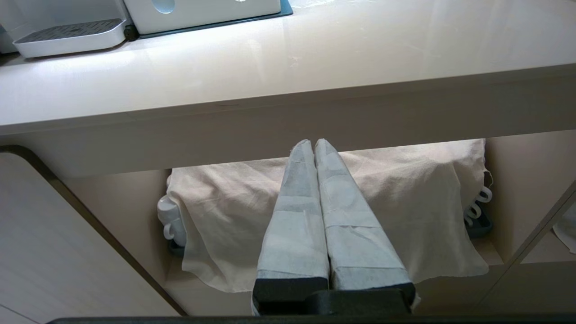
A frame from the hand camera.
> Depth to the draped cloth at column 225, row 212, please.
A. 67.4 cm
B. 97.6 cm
A. 67.4 cm
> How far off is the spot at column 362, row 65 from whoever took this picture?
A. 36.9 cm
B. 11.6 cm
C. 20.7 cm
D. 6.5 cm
A. 36.9 cm
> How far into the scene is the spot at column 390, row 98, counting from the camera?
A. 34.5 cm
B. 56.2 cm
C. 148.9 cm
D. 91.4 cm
A. 34.5 cm
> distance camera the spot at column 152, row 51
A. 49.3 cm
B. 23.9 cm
A. 49.3 cm
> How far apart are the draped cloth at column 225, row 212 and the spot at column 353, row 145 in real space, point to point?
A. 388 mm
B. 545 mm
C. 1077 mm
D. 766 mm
A. 388 mm
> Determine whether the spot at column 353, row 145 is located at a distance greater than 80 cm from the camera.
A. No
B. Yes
A. No
